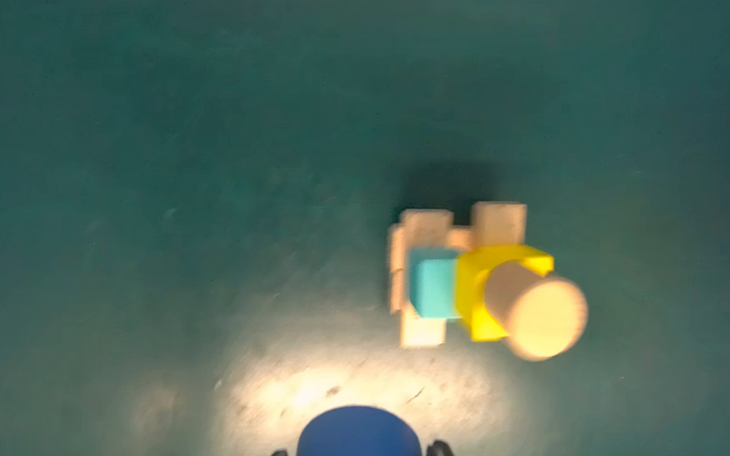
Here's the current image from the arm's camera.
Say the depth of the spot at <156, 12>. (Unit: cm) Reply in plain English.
The distance between the lens and the spot at <156, 12> is 22.5 cm.

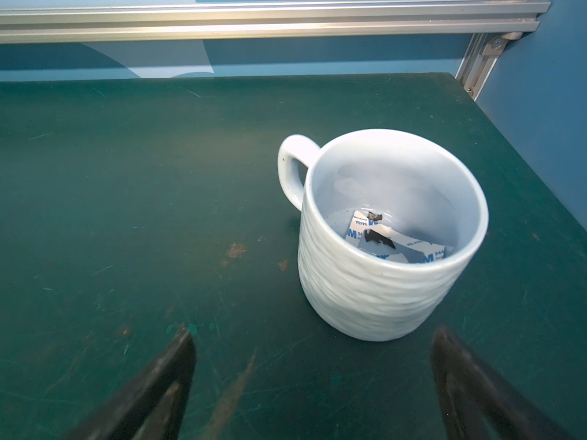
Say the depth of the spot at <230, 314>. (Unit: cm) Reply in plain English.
The distance between the lens and the spot at <230, 314> is 18.0 cm.

